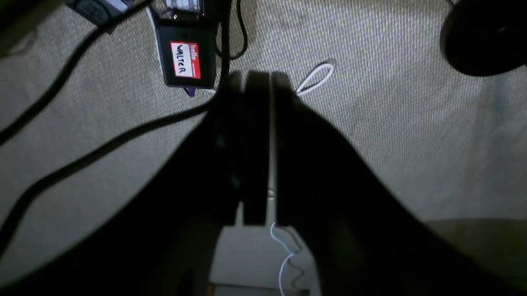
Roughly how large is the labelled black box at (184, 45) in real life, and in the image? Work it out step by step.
Real span ≈ 12.7 cm
Edge pixels: (184, 86), (185, 18)
Apparent span = √((185 - 184)² + (86 - 18)²) = 68 px
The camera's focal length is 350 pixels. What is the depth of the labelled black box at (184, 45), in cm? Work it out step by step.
Depth = focal length × real span / apparent span = 350 × 12.7 / 68 = 65.4 cm
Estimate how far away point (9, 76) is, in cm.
73.7
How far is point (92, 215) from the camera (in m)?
1.090
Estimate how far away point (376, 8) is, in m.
0.633
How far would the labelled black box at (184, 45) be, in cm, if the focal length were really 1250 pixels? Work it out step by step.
Depth = focal length × real span / apparent span = 1250 × 12.7 / 68 = 233.5 cm
